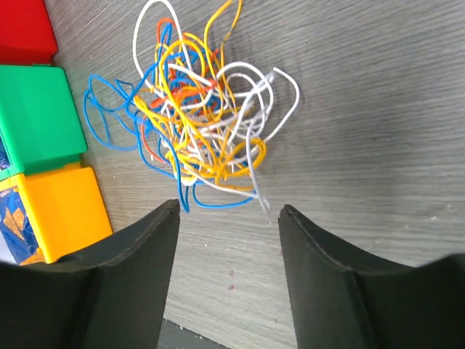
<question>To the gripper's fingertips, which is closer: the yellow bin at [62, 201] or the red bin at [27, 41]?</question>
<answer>The yellow bin.</answer>
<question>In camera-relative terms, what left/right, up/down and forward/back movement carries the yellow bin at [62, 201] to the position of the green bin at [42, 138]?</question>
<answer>Left by 1.6 cm; up by 6.9 cm; back by 0.9 cm.</answer>
